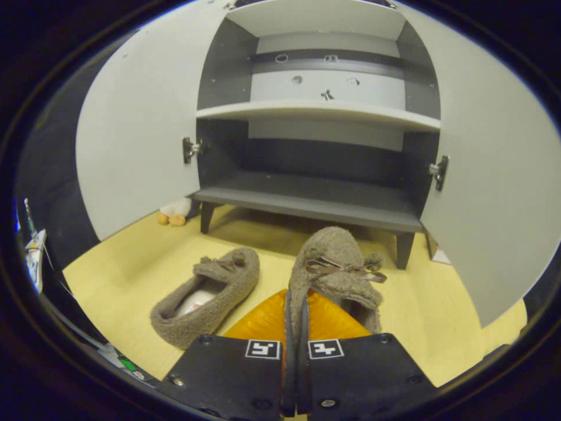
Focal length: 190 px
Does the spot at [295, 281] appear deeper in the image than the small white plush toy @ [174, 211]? Nope.
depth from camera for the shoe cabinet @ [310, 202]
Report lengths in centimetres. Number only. 32.4
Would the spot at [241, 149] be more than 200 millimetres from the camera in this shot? Yep.
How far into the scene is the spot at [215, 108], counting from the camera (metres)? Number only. 0.302
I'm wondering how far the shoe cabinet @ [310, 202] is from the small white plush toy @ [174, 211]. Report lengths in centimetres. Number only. 37.9
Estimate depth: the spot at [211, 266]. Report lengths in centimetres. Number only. 21.4
